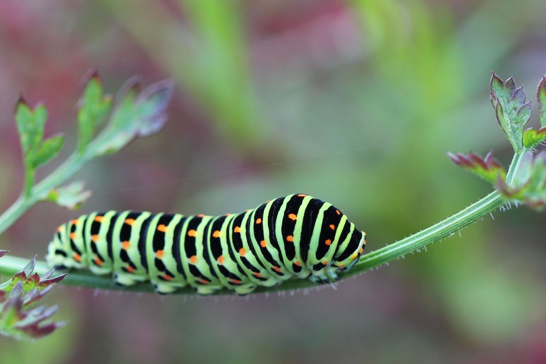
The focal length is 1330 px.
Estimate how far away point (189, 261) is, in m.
0.166
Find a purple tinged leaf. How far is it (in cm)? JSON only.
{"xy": [545, 184], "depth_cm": 14.6}
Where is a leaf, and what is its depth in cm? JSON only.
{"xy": [134, 116], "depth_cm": 17.6}
